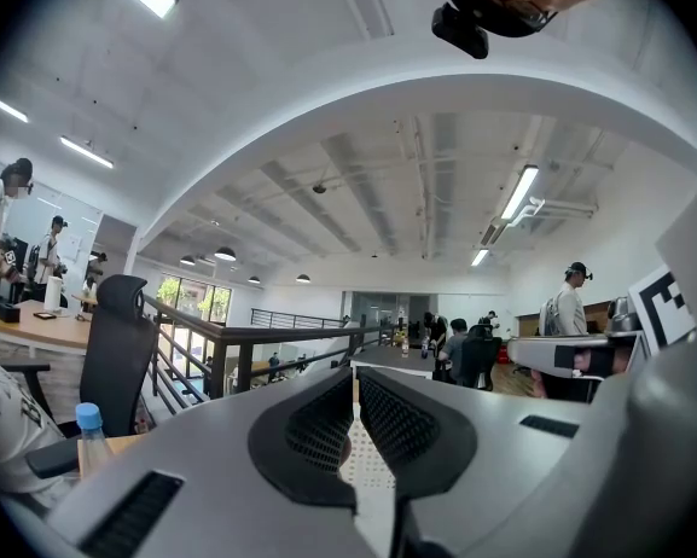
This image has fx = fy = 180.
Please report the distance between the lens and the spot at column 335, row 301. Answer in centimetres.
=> 616.7
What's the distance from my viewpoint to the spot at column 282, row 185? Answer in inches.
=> 136.0
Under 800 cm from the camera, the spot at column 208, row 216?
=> Yes.
